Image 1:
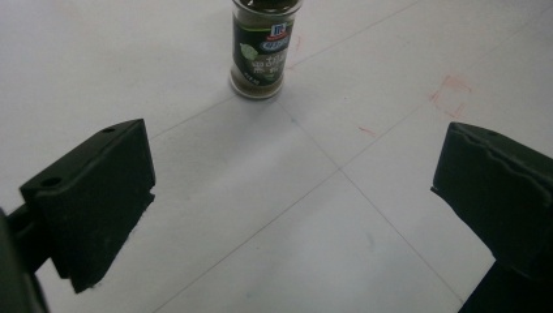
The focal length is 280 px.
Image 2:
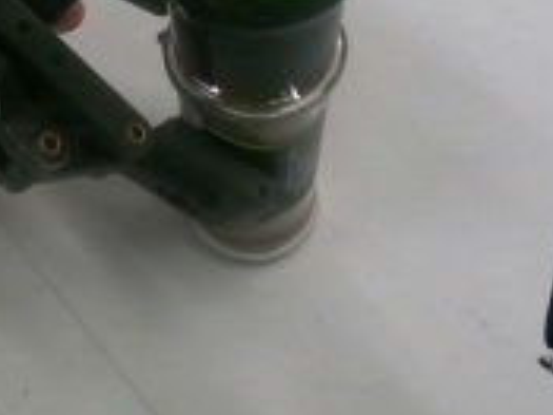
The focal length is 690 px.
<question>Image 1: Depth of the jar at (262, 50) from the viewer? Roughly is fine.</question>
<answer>Roughly 17 centimeters</answer>
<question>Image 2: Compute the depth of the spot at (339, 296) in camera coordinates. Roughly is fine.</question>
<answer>Roughly 21 centimeters</answer>
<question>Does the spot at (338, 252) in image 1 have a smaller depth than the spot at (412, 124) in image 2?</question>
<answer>Yes</answer>
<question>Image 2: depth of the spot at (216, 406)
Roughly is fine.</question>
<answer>Roughly 19 centimeters</answer>
